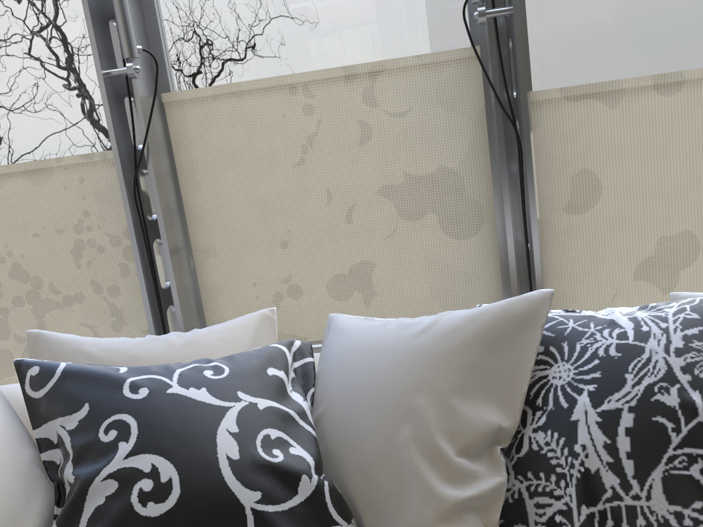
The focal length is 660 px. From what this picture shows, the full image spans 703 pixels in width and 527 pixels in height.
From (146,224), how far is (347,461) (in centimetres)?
177

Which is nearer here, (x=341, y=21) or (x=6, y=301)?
(x=341, y=21)

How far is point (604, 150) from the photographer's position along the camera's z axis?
2.53 metres

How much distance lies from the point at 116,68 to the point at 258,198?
749mm

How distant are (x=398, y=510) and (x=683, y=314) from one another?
615 millimetres

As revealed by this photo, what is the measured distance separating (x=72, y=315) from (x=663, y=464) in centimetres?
265

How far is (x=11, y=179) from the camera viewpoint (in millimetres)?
2900

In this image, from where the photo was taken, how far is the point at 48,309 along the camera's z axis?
3020mm

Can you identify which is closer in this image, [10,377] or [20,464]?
[20,464]

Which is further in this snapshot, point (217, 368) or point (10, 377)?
point (10, 377)

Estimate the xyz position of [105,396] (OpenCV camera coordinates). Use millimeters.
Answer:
(-420, 227, 1134)

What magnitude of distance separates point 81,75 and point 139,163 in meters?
0.56

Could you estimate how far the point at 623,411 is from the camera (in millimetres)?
1080

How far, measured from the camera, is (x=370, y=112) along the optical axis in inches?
103

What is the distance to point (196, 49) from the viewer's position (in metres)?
2.73

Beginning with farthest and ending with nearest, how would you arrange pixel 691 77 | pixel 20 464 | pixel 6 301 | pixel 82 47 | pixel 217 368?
1. pixel 6 301
2. pixel 82 47
3. pixel 691 77
4. pixel 217 368
5. pixel 20 464

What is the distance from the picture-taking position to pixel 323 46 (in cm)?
266

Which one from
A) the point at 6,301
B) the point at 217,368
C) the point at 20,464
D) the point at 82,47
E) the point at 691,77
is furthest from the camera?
the point at 6,301

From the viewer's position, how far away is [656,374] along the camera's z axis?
3.60 ft

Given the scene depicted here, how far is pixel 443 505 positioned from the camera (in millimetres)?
1059

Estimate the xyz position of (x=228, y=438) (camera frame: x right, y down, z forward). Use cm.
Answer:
(-20, 29, 110)

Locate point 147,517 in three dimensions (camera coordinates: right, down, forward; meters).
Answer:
(-0.31, 0.38, 0.99)

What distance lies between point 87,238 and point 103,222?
0.37 ft
